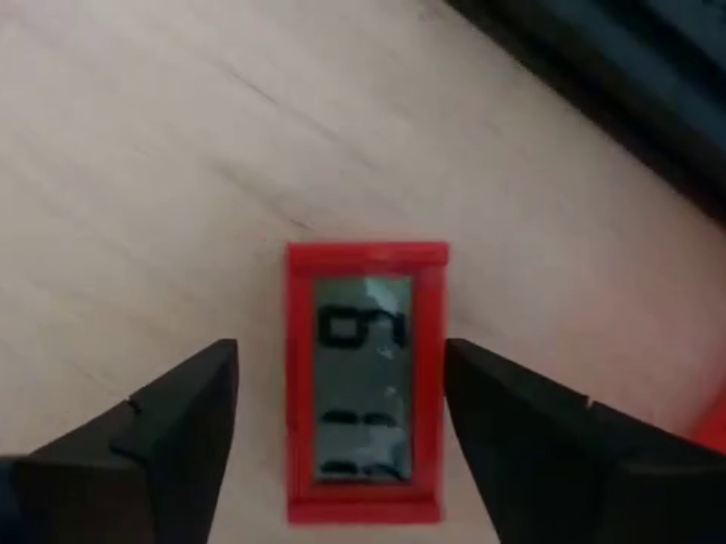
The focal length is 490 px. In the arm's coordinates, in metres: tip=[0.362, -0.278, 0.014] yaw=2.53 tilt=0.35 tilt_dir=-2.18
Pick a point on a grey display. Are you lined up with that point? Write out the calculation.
Grey display: pixel (366, 377)
Going straight down, the gripper lands at: (340, 360)
Gap right in the image ≈ 0.004 m
Gap up in the image ≈ -0.002 m
Image right, in the arm's axes = (cos(yaw), sin(yaw)) = (cos(2.53), sin(2.53)) = (-0.819, 0.574)
Image up, in the arm's axes = (-sin(yaw), cos(yaw)) = (-0.574, -0.819)
Move = gap right × image right + gap up × image up = 0.004 × (-0.819, 0.574) + (-0.002) × (-0.574, -0.819) = (-0.002, 0.004) m
Goal = tip + move = (0.362, -0.278) + (-0.002, 0.004) = (0.360, -0.274) m
Distance to move = √((-0.002)² + 0.004²) = 0.004 m
Lined up (within 0.02 m)? 0.004 < 0.02, so yes
